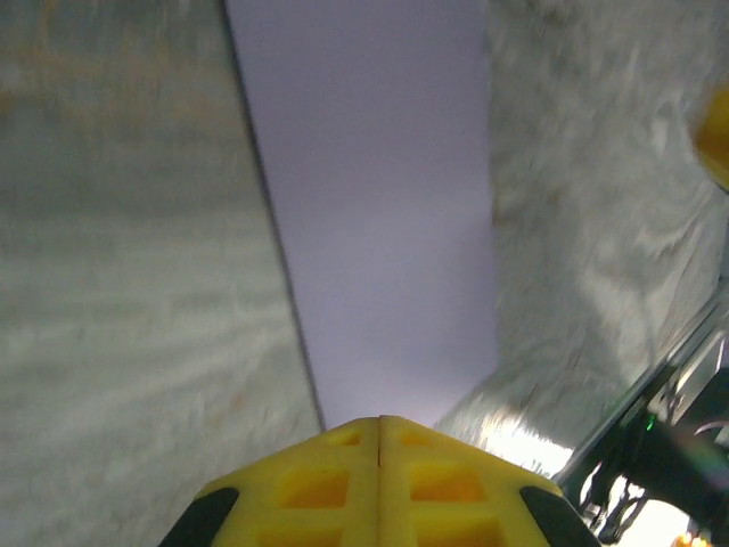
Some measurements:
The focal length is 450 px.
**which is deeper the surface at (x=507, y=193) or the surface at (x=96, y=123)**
surface at (x=507, y=193)

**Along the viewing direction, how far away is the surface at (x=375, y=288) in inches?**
6.1

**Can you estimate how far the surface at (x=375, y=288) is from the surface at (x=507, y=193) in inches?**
3.2

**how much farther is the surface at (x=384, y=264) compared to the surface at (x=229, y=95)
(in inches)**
1.8

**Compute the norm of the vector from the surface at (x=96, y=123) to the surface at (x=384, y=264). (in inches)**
3.7

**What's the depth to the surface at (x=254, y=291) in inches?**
4.9

